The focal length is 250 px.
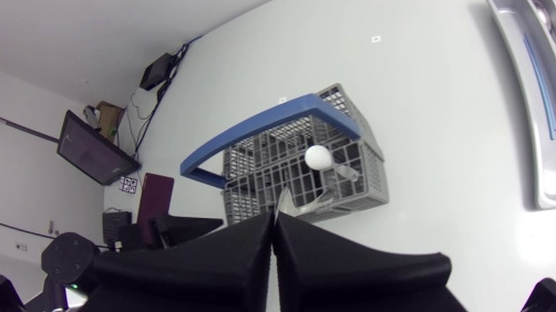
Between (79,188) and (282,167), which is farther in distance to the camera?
(79,188)

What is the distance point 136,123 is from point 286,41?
918 mm

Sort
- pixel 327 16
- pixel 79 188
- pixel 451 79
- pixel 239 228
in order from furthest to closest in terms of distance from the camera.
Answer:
pixel 79 188 > pixel 327 16 > pixel 451 79 > pixel 239 228

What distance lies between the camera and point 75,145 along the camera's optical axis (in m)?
0.880

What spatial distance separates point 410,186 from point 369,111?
0.472 ft

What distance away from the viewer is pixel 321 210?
29.7cm

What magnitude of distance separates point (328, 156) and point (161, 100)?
0.921 m

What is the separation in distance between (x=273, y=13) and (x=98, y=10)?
740 mm

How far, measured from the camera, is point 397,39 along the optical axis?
0.391 metres

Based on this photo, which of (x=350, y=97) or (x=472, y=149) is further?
(x=350, y=97)

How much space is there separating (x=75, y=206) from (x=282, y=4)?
2.538m

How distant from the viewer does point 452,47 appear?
12.61 inches

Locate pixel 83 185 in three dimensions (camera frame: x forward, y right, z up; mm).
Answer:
(1951, -1932, -304)

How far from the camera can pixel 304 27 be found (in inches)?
21.56

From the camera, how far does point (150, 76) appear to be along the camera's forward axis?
39.91 inches

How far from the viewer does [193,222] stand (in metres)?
0.313

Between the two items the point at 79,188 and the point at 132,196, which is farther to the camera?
the point at 79,188

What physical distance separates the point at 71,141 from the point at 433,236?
1.285 metres

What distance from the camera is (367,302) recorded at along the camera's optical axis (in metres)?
0.041

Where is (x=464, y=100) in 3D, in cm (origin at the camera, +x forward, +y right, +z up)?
(29.7, 28.1, 8.3)

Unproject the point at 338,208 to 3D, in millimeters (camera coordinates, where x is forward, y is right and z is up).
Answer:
(299, 74, -65)

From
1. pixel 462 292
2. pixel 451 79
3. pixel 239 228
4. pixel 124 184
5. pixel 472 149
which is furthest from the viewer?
pixel 124 184

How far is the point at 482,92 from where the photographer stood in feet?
0.916
